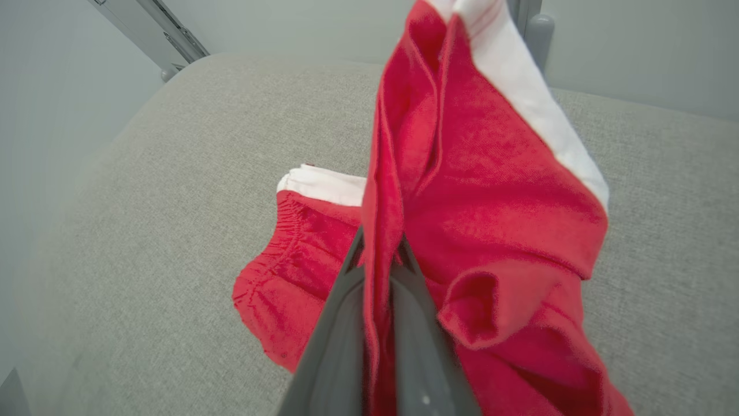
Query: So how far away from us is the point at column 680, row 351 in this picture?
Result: 12.6 centimeters
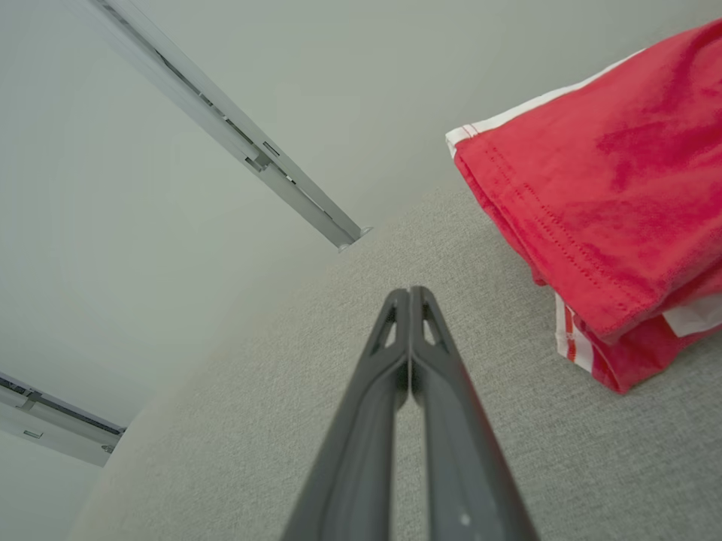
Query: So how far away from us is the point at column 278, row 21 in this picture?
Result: 61.7 centimeters
